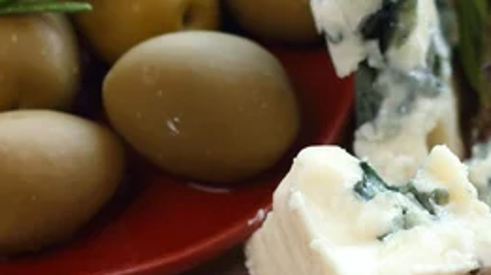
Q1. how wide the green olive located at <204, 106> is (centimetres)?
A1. 2.0cm

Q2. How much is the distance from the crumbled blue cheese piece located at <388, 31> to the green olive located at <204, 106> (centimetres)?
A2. 2.7cm

